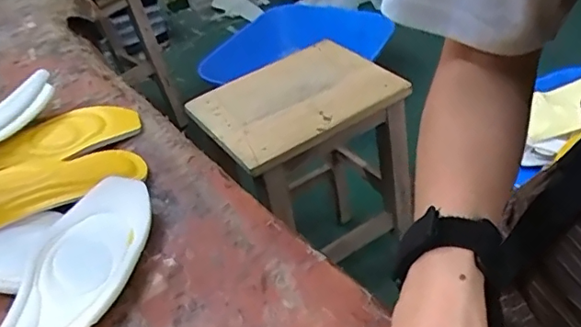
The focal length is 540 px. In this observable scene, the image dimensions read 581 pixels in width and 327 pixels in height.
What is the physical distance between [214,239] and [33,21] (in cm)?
54.4

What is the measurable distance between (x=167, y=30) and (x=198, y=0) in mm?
228

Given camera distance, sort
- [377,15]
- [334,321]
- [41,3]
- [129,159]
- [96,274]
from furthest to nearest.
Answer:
[377,15] → [41,3] → [129,159] → [96,274] → [334,321]

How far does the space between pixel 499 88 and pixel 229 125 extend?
58.7 cm

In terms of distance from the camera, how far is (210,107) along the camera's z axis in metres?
0.925

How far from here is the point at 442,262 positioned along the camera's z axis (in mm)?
278

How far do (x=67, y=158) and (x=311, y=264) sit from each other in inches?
10.52

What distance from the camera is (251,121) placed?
898mm

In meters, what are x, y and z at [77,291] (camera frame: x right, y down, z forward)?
(-0.149, 0.090, 0.375)

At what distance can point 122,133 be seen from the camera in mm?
532

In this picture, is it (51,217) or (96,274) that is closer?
(96,274)

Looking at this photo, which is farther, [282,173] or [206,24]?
[206,24]

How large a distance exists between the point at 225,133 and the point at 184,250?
0.474 metres

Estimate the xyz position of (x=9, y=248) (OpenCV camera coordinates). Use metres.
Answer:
(-0.219, 0.066, 0.417)

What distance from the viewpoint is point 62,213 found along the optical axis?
1.427 ft

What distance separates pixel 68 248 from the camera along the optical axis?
0.405 meters

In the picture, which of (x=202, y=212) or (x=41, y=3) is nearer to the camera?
(x=202, y=212)

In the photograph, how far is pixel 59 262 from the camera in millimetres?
394

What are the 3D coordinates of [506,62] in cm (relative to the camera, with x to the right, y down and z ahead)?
(14.9, -7.0, 37.1)

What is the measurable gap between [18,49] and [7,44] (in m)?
0.022

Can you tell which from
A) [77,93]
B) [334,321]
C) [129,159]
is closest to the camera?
[334,321]

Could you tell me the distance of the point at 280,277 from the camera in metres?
0.381

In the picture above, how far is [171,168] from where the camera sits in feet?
1.603
